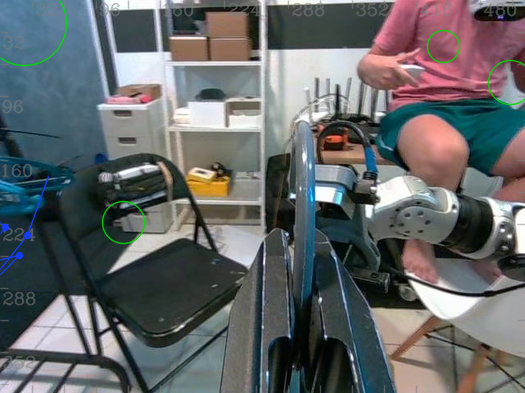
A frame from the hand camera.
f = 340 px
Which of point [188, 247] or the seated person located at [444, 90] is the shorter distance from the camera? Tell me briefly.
Pretty sure it's the seated person located at [444, 90].
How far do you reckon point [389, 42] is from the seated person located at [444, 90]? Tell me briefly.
Looks like 219 millimeters.
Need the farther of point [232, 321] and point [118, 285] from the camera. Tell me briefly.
The more distant is point [118, 285].
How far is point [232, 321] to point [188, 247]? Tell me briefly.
Around 1108 millimeters, point to point.
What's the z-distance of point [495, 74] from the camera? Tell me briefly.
Somewhere near 947 millimeters.
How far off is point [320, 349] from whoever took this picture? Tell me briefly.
Roughly 66 millimeters.
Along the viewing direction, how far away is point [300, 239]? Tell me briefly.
Its depth is about 75 millimeters.
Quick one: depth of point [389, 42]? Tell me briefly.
979 millimeters, roughly.
